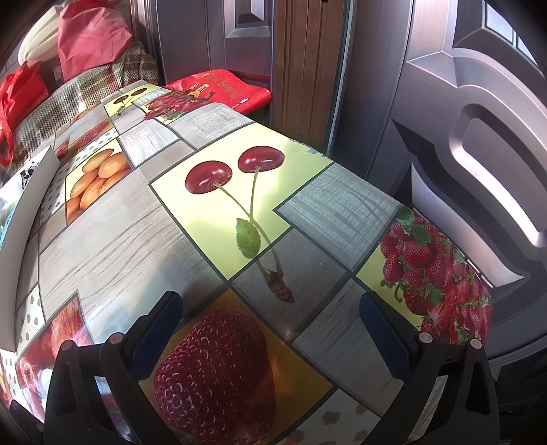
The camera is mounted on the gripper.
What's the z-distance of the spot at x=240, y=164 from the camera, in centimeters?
Roughly 17.0 cm.
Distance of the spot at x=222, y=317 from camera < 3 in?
No.
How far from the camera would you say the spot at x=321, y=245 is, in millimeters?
Roughly 127 mm.
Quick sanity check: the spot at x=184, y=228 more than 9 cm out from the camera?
Yes.
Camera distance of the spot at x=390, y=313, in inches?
Roughly 3.0 in.
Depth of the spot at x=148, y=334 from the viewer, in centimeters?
Roughly 6.8 cm.
